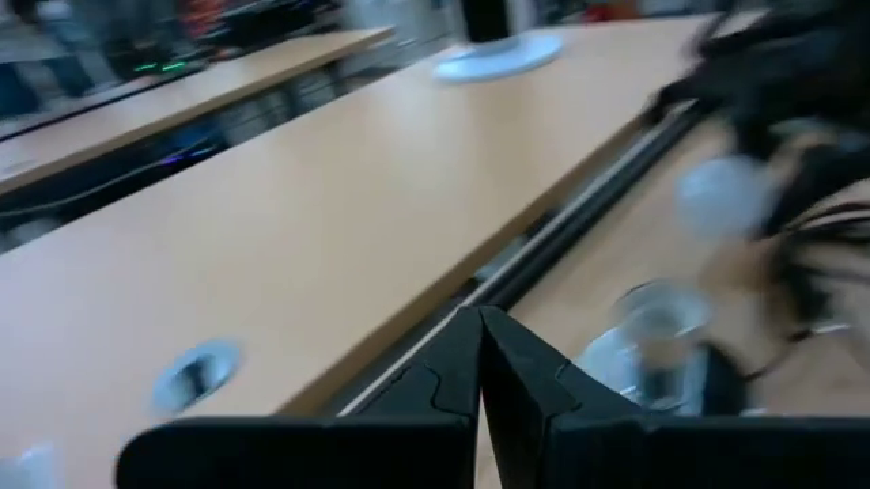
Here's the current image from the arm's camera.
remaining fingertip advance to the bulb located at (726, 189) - 7.4 inches
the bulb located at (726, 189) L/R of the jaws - right
